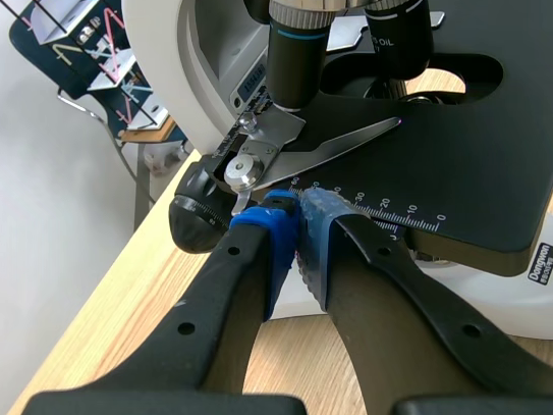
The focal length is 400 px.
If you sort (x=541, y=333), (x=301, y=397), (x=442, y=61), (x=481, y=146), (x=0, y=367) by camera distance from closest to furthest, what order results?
1. (x=481, y=146)
2. (x=442, y=61)
3. (x=541, y=333)
4. (x=301, y=397)
5. (x=0, y=367)

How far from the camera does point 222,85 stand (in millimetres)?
202

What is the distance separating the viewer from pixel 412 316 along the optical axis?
0.076 m

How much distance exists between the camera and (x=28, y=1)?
116.0 centimetres

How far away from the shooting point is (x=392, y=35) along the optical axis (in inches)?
5.83

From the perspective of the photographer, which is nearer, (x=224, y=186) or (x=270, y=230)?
(x=270, y=230)

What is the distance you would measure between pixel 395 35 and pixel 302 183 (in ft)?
0.210

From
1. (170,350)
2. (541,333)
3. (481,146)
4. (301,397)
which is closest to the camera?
(170,350)

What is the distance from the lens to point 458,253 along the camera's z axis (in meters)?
0.132

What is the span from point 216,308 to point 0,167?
4.215 feet

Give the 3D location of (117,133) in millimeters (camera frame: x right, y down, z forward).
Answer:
(-487, -228, 1212)

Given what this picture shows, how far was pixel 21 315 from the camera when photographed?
111.1 cm

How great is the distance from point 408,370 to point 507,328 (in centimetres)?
20.0

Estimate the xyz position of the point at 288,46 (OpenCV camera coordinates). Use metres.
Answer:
(0.004, -0.055, 0.138)

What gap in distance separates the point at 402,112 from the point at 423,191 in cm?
3.8

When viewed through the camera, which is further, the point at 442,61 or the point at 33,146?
the point at 33,146

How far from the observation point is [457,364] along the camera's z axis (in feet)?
0.206

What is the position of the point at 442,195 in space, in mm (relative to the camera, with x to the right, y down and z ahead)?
(55, -4, 136)

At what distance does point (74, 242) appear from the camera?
126.8 centimetres

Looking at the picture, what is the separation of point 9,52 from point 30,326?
0.801 meters

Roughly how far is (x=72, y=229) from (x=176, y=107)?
1.245 meters

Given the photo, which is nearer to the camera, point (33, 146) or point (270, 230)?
point (270, 230)

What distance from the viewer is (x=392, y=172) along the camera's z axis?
147 millimetres
